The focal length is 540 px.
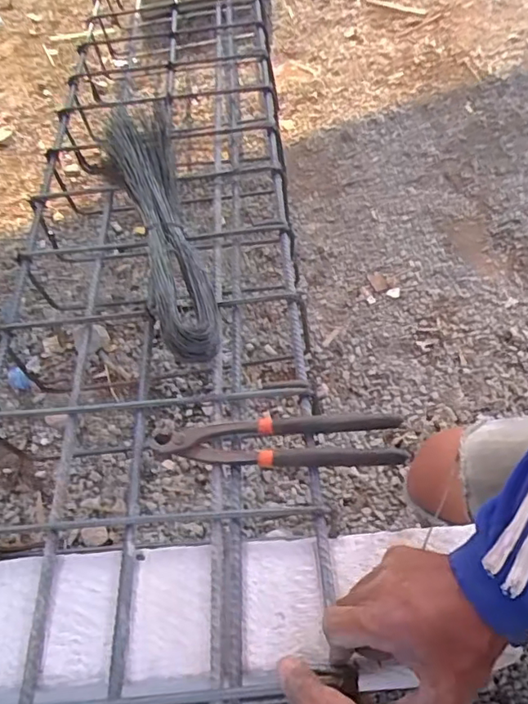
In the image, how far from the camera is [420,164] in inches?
41.40

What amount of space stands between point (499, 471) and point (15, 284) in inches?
31.70

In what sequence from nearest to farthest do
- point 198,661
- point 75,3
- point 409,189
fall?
point 198,661
point 409,189
point 75,3

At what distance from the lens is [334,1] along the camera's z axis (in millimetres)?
1464

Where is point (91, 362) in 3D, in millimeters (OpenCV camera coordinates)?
(-263, 16, 829)

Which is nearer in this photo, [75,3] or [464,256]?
[464,256]

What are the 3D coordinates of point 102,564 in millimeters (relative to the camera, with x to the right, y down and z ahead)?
(-137, 181, 462)

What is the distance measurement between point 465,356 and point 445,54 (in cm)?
87.0

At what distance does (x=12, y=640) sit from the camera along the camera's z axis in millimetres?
430

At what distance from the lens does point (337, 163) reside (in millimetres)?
1063

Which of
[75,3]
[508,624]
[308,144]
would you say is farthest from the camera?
[75,3]

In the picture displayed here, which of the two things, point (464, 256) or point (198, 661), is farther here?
point (464, 256)

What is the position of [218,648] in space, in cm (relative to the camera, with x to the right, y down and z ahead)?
(-3.4, 22.2, 40.6)

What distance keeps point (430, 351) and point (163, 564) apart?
50.8cm

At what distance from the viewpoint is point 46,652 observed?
0.421 m

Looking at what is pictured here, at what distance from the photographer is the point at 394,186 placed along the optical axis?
1.017 metres

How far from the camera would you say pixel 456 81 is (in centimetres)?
119.1

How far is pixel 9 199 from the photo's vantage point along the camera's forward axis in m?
1.053

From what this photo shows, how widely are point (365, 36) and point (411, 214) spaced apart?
0.640m

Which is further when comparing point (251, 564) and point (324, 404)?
point (324, 404)

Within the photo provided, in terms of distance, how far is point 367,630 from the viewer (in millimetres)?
352

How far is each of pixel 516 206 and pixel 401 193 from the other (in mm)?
199

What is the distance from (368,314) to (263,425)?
0.411 meters
